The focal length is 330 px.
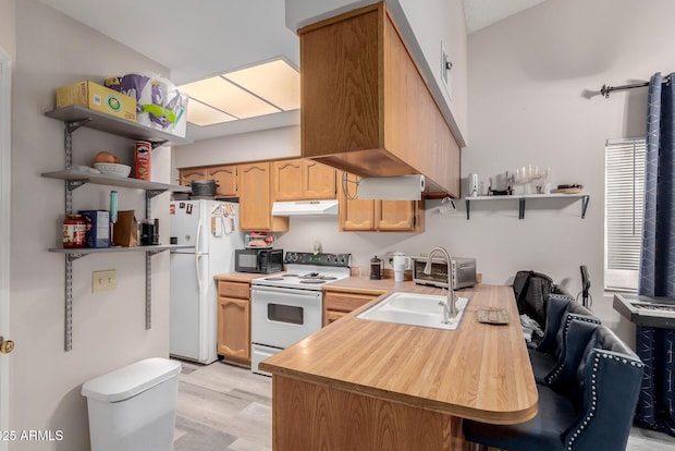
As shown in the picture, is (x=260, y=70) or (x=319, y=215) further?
(x=319, y=215)

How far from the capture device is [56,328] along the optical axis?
1615mm

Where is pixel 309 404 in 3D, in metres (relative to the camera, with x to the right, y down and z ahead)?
(-0.10, 0.66, 1.23)

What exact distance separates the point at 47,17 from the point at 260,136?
2.34 meters

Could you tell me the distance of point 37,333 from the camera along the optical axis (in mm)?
1534

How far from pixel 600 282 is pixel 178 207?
4.03 metres

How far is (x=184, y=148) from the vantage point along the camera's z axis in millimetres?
4389

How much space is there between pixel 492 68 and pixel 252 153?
8.68 ft

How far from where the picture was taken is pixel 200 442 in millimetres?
2246

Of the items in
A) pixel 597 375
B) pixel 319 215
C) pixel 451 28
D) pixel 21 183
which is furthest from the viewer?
pixel 319 215

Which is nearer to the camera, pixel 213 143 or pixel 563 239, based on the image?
pixel 563 239

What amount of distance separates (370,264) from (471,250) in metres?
0.97

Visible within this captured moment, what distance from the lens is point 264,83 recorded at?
2.62 meters

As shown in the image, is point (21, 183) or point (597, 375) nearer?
point (597, 375)

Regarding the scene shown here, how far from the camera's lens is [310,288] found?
9.97ft

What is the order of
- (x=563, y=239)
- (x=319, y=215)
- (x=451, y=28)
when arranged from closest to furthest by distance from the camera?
(x=451, y=28) < (x=563, y=239) < (x=319, y=215)

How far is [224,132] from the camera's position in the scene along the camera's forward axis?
3.93 meters

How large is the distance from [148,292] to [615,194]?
3.57 m

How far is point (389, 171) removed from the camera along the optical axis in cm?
174

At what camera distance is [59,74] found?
164cm

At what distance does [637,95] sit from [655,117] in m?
0.28

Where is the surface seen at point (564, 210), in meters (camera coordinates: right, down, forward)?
(1.91, -0.12, 2.83)

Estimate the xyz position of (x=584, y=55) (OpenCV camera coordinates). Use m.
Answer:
(2.03, -1.40, 2.76)
